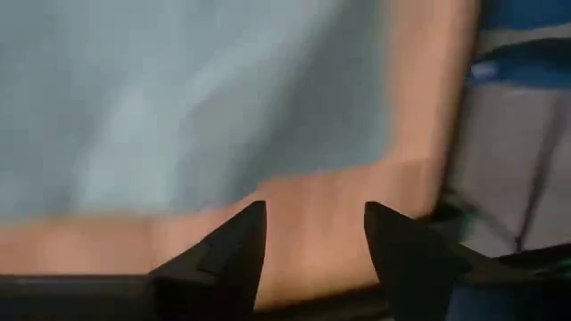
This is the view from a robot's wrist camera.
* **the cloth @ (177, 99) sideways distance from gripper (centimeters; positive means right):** -6.5
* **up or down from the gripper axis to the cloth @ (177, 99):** up
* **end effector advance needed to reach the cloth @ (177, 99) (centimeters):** 4.7
